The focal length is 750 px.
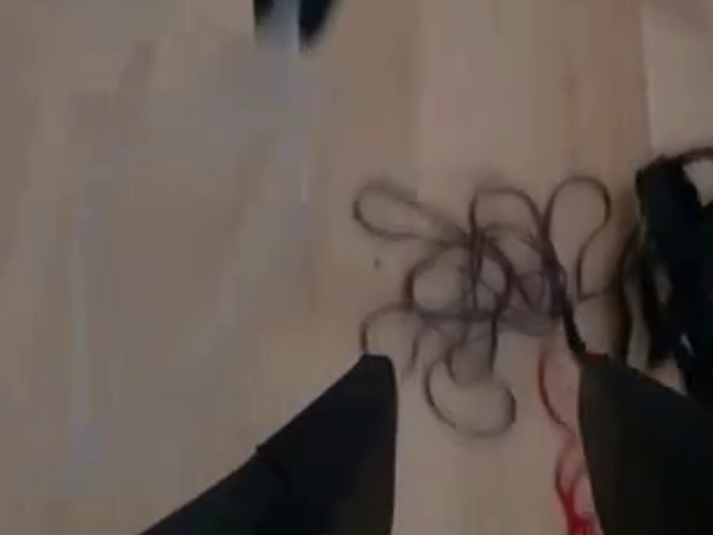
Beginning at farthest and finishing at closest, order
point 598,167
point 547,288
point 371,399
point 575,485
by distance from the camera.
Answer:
point 598,167 > point 547,288 > point 575,485 > point 371,399

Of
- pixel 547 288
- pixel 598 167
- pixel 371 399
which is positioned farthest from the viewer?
pixel 598 167

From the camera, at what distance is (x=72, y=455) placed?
30.1 cm

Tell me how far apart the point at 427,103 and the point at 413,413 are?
155 mm

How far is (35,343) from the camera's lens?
31.1 centimetres

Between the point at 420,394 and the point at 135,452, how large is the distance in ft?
0.389

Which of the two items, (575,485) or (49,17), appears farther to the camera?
(49,17)

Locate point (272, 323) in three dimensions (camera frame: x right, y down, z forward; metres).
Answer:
(-0.036, 0.024, 0.329)

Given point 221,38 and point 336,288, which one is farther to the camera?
point 221,38

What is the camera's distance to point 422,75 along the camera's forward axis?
380mm

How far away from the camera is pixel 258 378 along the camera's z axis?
0.321 m

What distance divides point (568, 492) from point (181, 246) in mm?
201

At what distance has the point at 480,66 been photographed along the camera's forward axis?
388mm

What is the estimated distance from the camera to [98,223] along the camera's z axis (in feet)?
1.084

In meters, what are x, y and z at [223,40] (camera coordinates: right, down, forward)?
(-0.064, -0.110, 0.368)

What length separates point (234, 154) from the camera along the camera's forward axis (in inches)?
13.80

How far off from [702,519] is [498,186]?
0.309m

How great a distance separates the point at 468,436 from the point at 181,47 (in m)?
0.225

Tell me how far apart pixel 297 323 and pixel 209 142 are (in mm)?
94

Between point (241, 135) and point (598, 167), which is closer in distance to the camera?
point (241, 135)

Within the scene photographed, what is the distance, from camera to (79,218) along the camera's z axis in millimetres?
330

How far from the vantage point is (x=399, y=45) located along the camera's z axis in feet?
1.258

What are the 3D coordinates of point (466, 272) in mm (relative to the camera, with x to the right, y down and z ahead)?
(52, 2, 350)
